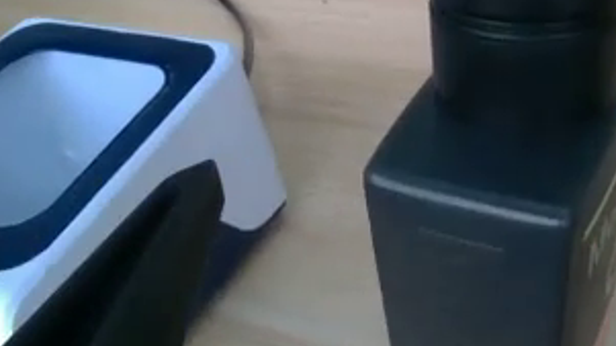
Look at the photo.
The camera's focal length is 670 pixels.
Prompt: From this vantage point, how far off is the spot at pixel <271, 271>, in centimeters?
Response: 24.2 centimeters

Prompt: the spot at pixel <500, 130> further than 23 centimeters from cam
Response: No

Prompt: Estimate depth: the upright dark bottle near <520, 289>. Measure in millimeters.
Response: 99 millimeters

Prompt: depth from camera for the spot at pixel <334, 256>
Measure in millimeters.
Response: 241 millimeters

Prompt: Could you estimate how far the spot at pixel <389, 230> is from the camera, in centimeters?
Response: 10.6 centimeters

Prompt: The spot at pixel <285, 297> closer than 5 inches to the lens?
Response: No

